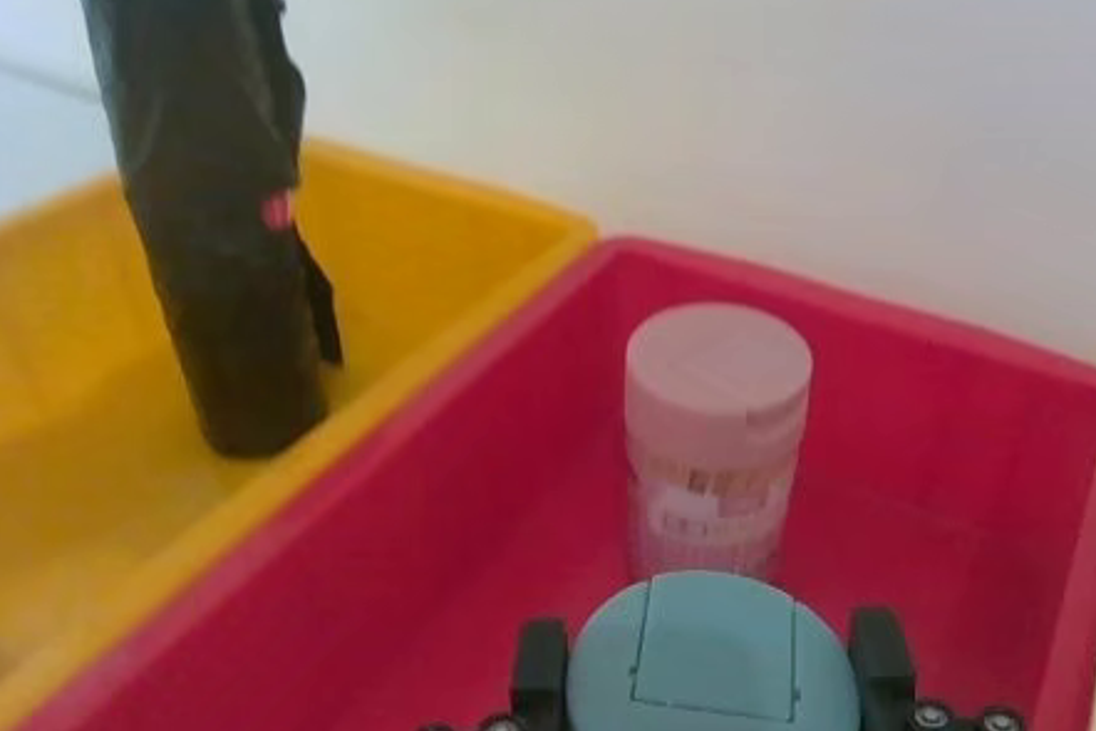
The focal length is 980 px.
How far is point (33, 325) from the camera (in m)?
0.317
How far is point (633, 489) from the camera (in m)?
0.276
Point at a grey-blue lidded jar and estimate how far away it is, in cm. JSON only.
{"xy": [705, 717], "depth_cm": 15.4}
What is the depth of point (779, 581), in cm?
31.0
